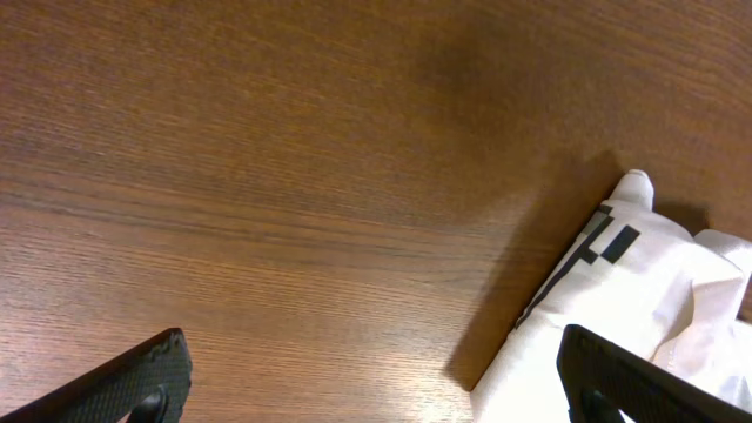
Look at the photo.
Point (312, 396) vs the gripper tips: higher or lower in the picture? lower
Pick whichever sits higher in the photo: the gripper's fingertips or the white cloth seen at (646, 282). the white cloth seen at (646, 282)
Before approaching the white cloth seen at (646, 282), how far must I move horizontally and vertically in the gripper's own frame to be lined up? 18.6 centimetres to the right, then 8.6 centimetres down
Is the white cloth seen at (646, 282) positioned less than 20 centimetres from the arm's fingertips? nope
